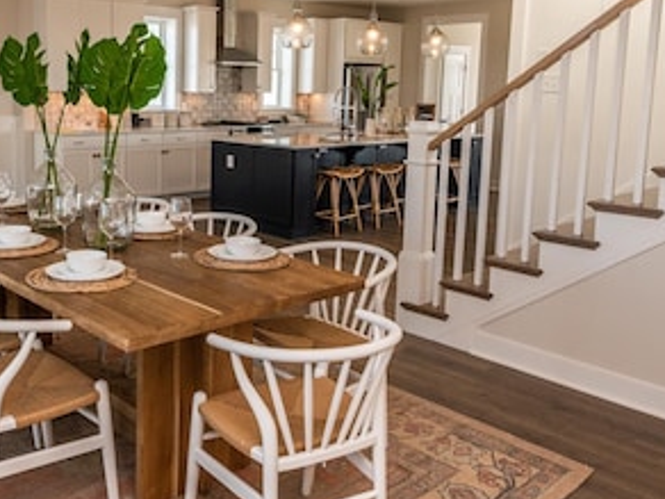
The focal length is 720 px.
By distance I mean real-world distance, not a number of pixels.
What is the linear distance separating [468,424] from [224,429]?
4.73ft

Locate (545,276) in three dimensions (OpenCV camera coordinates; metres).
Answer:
(1.00, 0.11, 3.71)

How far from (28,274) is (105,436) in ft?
1.95

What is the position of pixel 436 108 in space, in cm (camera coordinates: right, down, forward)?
(140, -199, 1018)

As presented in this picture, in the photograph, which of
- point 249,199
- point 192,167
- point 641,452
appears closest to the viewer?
point 641,452

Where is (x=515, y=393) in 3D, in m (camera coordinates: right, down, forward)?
(0.82, 0.64, 3.59)

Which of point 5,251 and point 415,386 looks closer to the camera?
point 5,251

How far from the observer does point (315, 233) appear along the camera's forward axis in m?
6.60

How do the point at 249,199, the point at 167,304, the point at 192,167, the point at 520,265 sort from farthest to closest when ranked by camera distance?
1. the point at 192,167
2. the point at 249,199
3. the point at 520,265
4. the point at 167,304

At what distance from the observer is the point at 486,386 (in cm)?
364

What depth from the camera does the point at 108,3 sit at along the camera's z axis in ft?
22.7

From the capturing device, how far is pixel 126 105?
8.68 feet

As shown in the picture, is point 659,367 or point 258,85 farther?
point 258,85

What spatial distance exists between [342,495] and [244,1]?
7495 millimetres

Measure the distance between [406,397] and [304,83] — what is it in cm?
701

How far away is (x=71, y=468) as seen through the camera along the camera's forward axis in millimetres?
2577

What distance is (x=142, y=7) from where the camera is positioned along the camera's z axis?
7.35m

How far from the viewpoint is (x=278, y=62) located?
9.55m

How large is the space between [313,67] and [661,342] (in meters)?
7.16

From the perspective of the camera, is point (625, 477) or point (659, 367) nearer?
point (625, 477)

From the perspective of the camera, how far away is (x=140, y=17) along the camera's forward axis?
7.41 m

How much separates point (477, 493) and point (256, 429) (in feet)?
3.32

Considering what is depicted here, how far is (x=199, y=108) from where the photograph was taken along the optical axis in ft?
28.8
